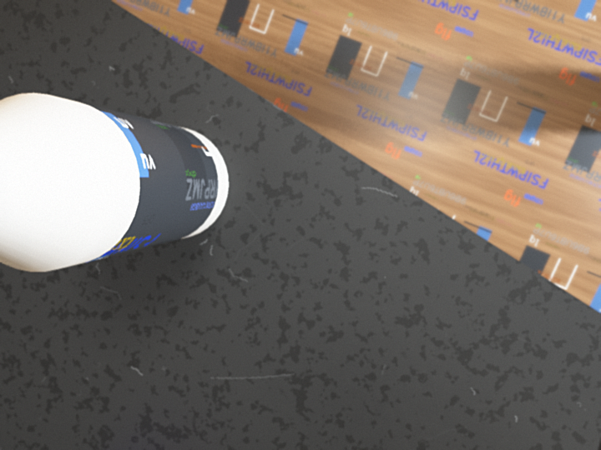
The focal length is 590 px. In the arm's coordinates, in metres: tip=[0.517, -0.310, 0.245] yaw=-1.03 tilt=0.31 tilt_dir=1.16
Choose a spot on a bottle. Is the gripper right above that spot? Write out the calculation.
Bottle: pixel (98, 182)
Where the gripper would land: (372, 269)
Gap right in the picture ≈ -0.072 m
Gap up in the picture ≈ 0.041 m
Picture right, in the arm's axes = (cos(yaw), sin(yaw)) = (cos(-1.03), sin(-1.03)) = (0.515, -0.857)
Picture up, in the arm's axes = (-sin(yaw), cos(yaw)) = (0.857, 0.515)
Move = gap right · picture right + gap up · picture up = -0.072 · (0.515, -0.857) + 0.041 · (0.857, 0.515) = (-0.002, 0.083) m
New position = tip + move = (0.517, -0.310) + (-0.002, 0.083) = (0.515, -0.227) m
Distance to move = √((-0.002)² + 0.083²) = 0.083 m
Lined up (within 0.02 m)? 0.083 ≥ 0.02, so no
